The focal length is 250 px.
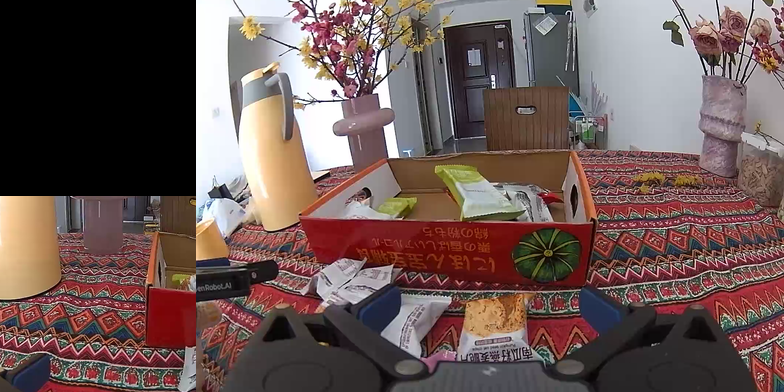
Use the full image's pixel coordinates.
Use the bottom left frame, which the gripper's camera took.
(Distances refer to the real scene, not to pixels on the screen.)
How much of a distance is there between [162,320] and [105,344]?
0.065m

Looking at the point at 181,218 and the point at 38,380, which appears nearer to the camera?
the point at 38,380

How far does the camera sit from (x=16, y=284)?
0.343m

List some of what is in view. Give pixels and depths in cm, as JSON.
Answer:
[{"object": "yellow thermos jug", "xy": [14, 213], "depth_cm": 30.4}]

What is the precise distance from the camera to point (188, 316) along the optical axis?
0.218 m

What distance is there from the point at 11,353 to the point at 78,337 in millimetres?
76

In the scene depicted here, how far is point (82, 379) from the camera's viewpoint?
0.700 ft

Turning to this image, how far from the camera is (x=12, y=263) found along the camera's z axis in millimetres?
331

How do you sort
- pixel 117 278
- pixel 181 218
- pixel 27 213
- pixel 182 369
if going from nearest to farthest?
pixel 182 369 → pixel 27 213 → pixel 117 278 → pixel 181 218

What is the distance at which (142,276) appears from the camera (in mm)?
412

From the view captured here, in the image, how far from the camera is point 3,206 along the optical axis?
297mm

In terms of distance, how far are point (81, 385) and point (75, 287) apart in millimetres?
198

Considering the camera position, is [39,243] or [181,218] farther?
[181,218]

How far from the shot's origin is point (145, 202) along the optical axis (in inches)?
172.09

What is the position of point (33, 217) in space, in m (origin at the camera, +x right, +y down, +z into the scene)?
(-0.091, -0.104, 0.320)

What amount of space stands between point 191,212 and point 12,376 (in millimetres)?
1208

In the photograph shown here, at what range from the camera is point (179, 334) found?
23.0cm

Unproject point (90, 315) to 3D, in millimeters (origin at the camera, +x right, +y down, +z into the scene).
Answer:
(-9, 26, 307)
